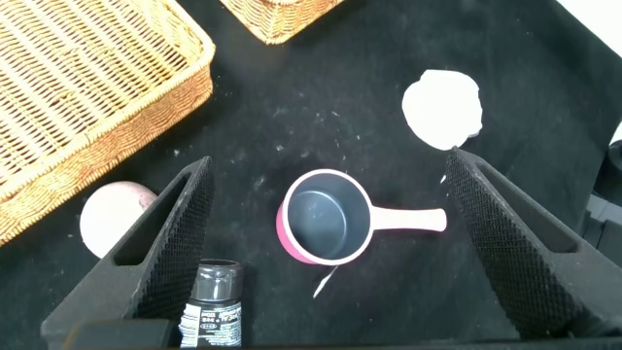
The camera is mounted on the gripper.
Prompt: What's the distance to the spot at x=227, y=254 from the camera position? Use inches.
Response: ~11.9 in.

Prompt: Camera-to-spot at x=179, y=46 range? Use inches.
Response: ~13.1 in.

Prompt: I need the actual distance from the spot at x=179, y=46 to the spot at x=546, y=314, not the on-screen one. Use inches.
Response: ~14.3 in.

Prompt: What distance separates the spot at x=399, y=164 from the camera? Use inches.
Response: ~15.3 in.

